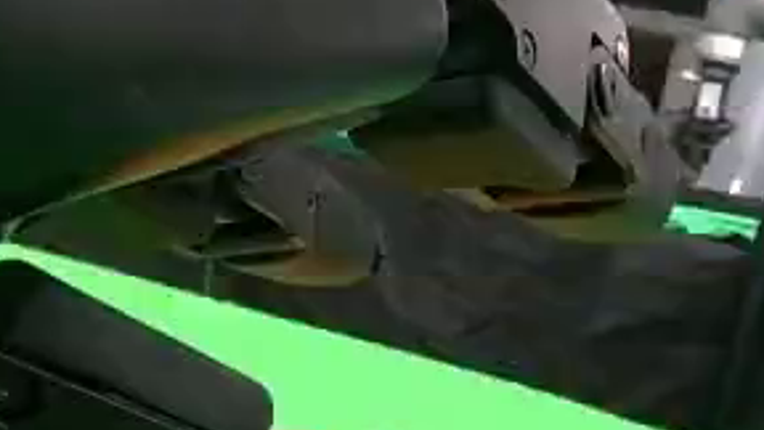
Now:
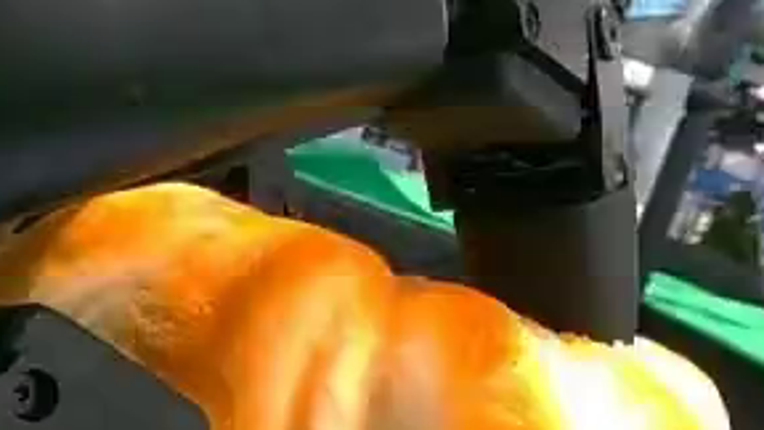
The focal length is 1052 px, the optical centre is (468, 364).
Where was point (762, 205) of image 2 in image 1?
out of view
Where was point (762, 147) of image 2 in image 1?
out of view
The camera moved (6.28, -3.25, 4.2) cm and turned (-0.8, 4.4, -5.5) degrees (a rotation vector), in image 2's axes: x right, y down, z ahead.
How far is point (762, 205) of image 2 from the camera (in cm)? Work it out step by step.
Same point in image 1: out of view, so can't triangulate
Estimated depth ≈ 523.3 cm
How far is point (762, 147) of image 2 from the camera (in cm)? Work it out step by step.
Same point in image 1: out of view, so can't triangulate
Estimated depth ≈ 522.4 cm
